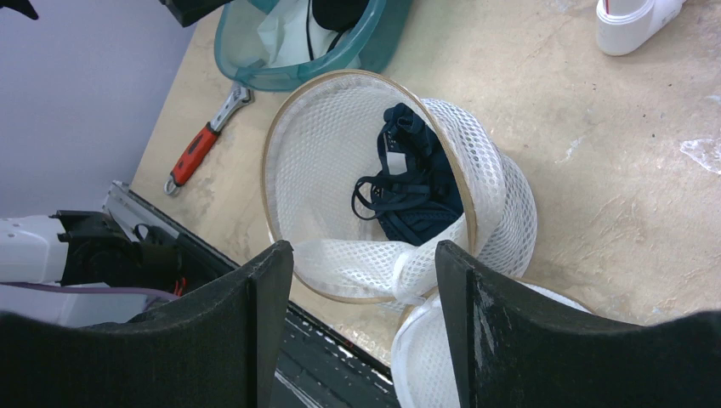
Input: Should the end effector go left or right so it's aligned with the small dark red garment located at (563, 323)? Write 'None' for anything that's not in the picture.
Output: None
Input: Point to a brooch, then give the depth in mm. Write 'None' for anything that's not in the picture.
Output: None
